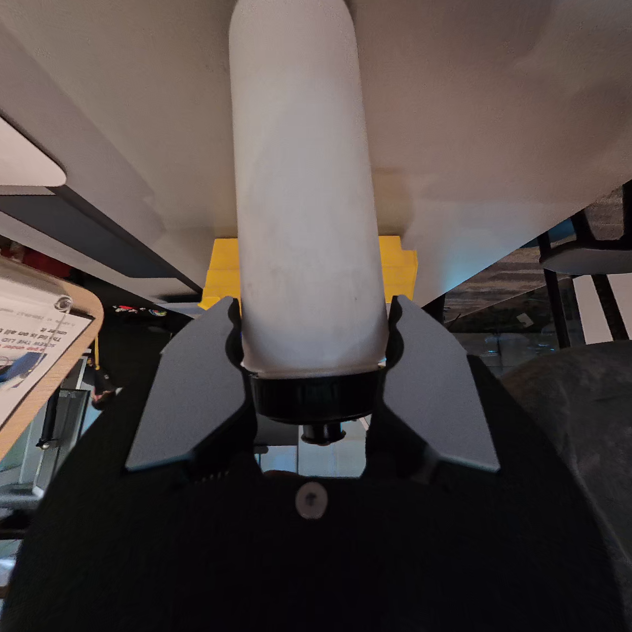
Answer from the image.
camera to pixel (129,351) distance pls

Approximately 169.7 cm.

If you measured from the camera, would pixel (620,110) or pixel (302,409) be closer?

Pixel (302,409).

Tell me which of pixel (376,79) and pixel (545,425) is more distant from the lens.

Pixel (545,425).

